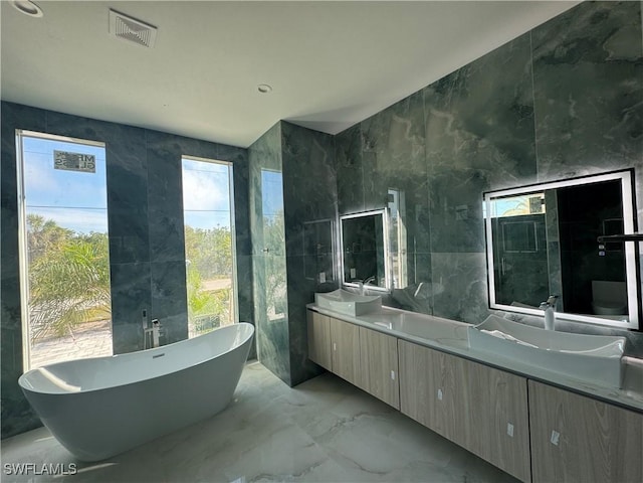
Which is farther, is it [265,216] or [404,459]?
[265,216]

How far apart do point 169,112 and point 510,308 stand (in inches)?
138

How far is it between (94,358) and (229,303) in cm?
146

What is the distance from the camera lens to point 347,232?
10.9ft

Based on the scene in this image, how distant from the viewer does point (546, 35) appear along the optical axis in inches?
65.7

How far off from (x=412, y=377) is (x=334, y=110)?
259cm

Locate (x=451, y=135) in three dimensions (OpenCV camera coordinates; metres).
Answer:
(1.09, -0.88, 2.19)

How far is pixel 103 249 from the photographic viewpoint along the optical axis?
2.78 meters

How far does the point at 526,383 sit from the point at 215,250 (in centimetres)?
337

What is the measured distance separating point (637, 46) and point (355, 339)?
2.60m

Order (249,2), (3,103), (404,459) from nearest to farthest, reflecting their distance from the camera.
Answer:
(249,2), (404,459), (3,103)

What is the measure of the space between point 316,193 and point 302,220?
1.35 ft

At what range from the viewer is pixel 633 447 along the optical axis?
3.58ft

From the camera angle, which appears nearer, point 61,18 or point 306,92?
point 61,18

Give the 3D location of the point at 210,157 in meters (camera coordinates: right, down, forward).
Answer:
(-1.48, -1.12, 3.50)

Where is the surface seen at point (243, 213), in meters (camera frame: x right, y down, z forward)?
(-1.11, -0.40, 3.75)

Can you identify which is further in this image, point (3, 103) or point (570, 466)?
point (3, 103)

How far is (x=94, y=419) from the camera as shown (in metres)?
1.88

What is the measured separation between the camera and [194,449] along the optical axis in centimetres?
210

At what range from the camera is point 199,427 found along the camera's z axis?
2363 mm

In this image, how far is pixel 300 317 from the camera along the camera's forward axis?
308 centimetres

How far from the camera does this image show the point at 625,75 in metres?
1.42

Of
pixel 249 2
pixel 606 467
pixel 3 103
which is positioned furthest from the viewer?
pixel 3 103
